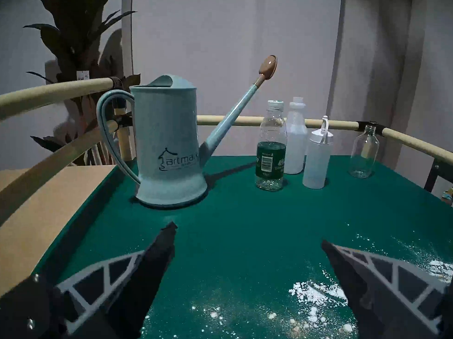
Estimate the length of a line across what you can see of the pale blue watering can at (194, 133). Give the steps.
Real span ≈ 20.6 cm
Endpoints: (185, 79), (205, 192)
Apparent span = √((205 − 185)² + (192 − 79)²) = 115 px
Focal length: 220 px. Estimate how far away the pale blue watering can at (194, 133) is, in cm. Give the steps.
Depth = focal length × real span ÷ apparent span = 220 × 20.6 ÷ 115 = 39.4 cm
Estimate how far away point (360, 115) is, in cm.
182.7
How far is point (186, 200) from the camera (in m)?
0.41
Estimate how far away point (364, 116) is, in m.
1.84
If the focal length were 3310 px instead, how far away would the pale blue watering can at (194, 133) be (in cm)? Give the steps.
Depth = focal length × real span ÷ apparent span = 3310 × 20.6 ÷ 115 = 592.9 cm
